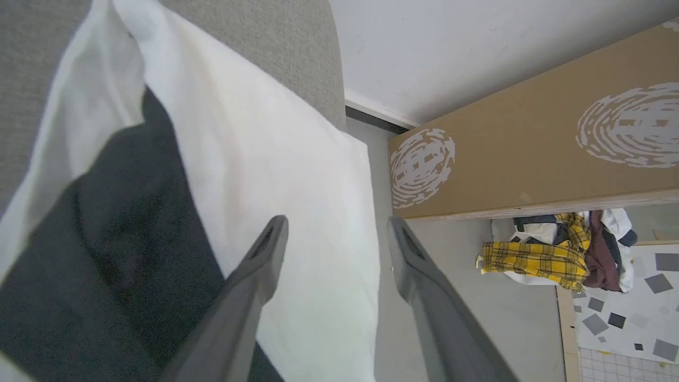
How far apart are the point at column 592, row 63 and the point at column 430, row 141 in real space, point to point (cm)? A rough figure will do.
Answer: 33 cm
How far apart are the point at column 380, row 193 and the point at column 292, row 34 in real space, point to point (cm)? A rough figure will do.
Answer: 55 cm
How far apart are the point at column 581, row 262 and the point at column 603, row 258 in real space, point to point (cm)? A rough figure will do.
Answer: 17 cm
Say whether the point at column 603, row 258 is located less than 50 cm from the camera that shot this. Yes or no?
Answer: no
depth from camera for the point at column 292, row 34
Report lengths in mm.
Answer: 218 mm
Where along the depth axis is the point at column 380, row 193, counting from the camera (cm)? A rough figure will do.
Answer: 72 cm
